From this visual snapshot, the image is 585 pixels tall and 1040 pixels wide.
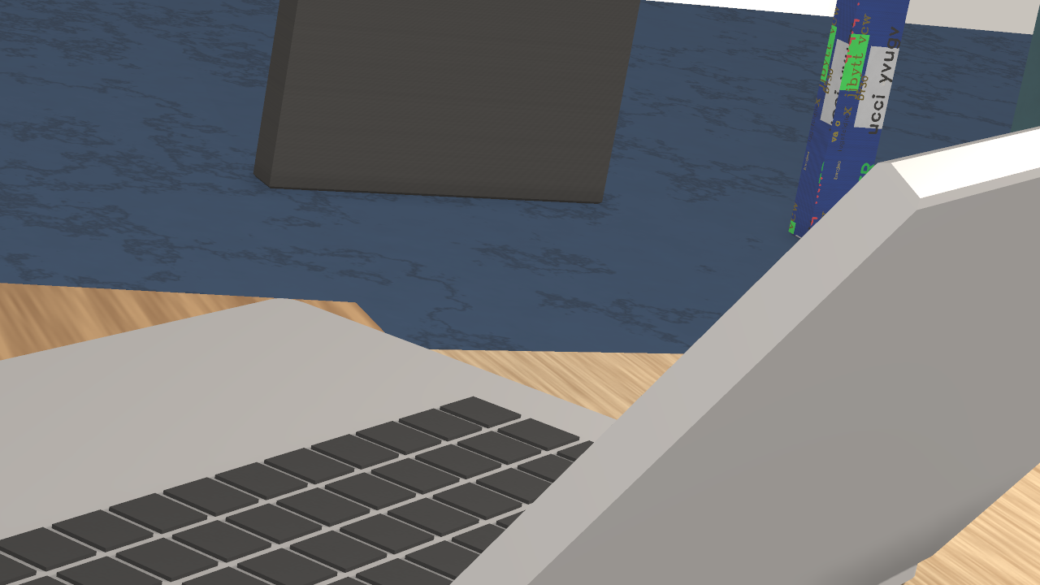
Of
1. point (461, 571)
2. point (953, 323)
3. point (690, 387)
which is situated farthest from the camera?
point (461, 571)

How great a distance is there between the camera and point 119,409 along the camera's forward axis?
2.264ft

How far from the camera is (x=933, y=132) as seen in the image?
5.055m

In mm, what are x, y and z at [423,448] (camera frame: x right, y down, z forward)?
(-25, 40, 701)

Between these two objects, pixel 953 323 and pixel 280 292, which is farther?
pixel 280 292

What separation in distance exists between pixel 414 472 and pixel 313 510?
1.73 inches

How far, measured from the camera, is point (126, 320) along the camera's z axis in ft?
2.622

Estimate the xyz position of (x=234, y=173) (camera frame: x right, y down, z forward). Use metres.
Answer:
(-0.404, -0.168, 3.859)

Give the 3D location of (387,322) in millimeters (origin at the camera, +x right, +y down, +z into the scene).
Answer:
(-160, 37, 3301)

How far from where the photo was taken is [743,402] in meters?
0.380

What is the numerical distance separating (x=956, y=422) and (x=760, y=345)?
0.177m

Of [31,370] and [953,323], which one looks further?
[31,370]

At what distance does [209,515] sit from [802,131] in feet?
14.007

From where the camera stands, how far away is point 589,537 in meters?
0.390

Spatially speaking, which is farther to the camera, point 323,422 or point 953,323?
point 323,422

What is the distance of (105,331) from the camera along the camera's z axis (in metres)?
0.786

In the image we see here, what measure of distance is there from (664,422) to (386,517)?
281 mm

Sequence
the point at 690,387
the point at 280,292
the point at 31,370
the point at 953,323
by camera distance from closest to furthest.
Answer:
1. the point at 690,387
2. the point at 953,323
3. the point at 31,370
4. the point at 280,292

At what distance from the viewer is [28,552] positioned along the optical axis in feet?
1.935

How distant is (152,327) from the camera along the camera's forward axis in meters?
0.758

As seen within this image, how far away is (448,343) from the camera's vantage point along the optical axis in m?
3.264

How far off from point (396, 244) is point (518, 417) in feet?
9.565

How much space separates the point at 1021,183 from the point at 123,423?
35.0 cm
